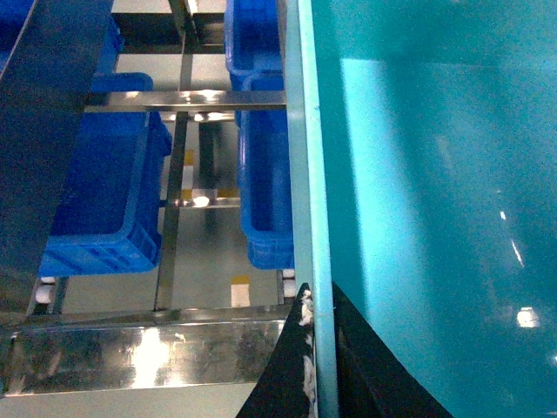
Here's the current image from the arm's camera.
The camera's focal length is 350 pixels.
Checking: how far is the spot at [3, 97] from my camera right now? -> 23.0 cm.
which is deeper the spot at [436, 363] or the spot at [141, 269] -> The spot at [141, 269].
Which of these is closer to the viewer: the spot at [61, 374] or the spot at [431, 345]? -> The spot at [431, 345].
